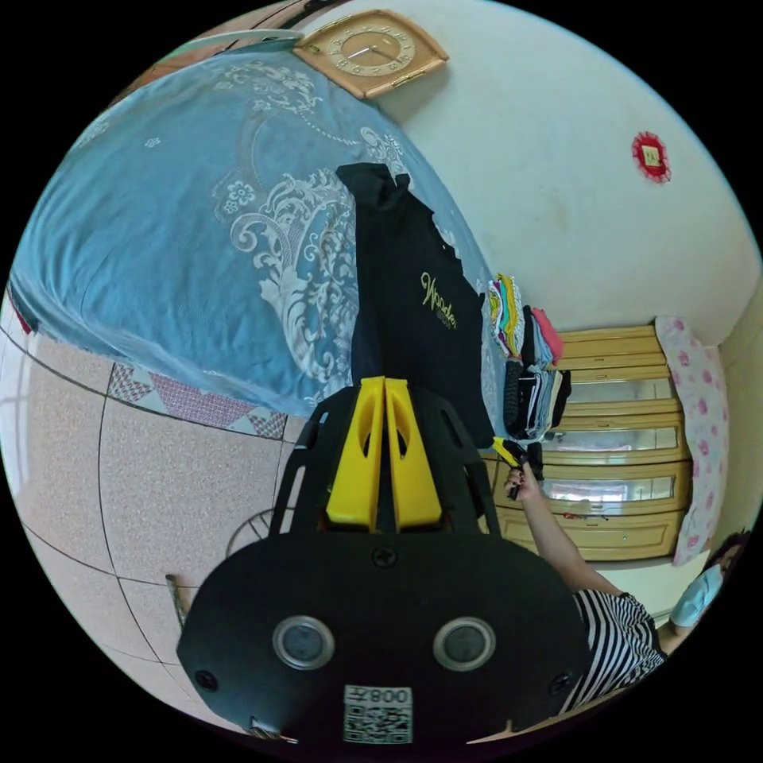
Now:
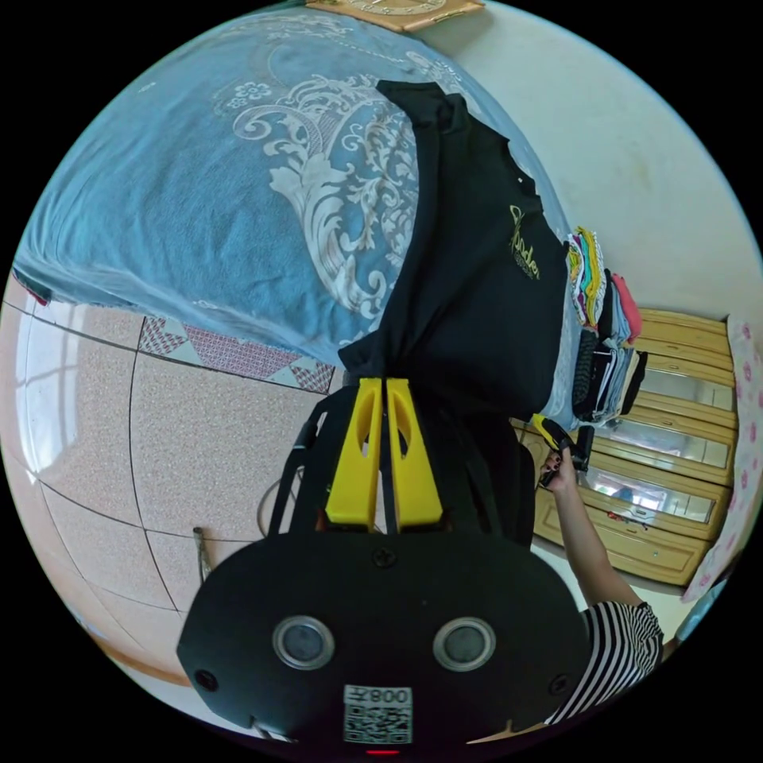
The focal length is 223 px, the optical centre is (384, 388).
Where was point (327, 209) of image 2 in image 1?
[296, 312]
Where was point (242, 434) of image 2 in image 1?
[206, 480]
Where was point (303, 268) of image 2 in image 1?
[283, 354]
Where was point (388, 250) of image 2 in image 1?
[334, 336]
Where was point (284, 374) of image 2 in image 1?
[242, 423]
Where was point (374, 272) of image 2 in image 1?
[326, 352]
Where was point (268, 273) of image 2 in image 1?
[262, 357]
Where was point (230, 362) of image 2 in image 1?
[194, 412]
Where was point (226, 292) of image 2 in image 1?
[233, 368]
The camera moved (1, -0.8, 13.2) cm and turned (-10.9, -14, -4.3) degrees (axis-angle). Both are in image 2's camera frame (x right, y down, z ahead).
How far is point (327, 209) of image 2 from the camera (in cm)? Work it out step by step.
In image 1: (296, 312)
Lens distortion: too large to triangulate
Depth: about 17.0 cm
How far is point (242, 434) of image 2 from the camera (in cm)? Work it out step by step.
In image 1: (206, 480)
Lens distortion: too large to triangulate
Depth: about 74.5 cm
